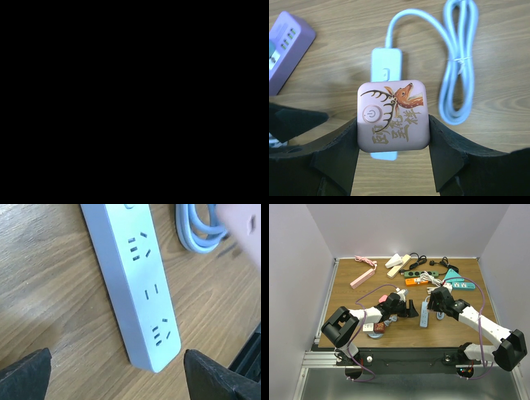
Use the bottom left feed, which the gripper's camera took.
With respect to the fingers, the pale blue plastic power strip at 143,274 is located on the right.
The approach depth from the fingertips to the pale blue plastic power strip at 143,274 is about 7.2 centimeters.
